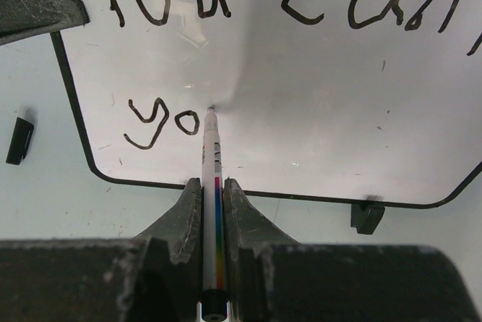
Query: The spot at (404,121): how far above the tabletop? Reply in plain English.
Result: Its height is 3.3 in.
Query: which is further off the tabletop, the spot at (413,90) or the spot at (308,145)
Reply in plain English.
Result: The spot at (413,90) is higher.
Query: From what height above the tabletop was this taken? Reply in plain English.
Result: The camera is at 11.0 in.
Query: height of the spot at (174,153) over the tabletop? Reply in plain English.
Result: It's 1.9 in up.
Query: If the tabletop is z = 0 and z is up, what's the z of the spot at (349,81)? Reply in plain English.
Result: It's 4.0 in up.
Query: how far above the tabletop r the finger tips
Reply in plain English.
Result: The tips are 5.1 in up.
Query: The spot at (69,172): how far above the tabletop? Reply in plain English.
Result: Its height is 0.0 in.
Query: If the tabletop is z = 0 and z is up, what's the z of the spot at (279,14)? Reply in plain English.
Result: Its height is 5.0 in.
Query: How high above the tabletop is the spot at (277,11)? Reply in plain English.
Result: Its height is 5.0 in.
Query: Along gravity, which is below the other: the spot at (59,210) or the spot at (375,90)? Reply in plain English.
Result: It's the spot at (59,210).
